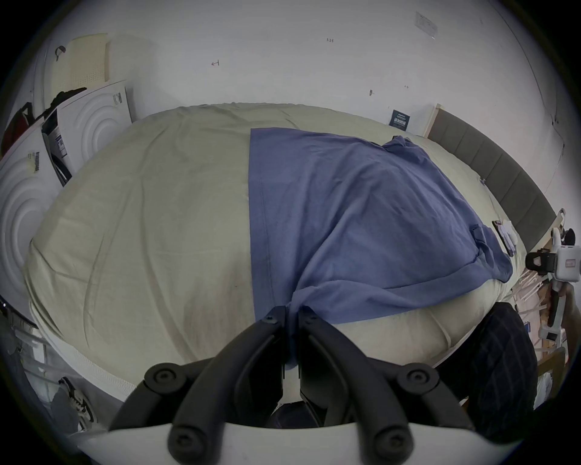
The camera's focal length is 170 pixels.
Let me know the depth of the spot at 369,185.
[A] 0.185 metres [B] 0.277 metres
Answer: [B] 0.277 metres
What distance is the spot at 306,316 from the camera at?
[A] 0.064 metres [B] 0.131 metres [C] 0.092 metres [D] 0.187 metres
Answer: [C] 0.092 metres
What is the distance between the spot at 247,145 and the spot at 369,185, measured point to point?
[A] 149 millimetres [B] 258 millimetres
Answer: [B] 258 millimetres
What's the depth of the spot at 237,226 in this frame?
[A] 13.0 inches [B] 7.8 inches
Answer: [B] 7.8 inches
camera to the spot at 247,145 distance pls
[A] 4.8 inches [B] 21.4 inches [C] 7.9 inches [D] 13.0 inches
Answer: [D] 13.0 inches
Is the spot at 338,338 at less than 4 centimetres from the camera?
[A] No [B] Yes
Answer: [A] No
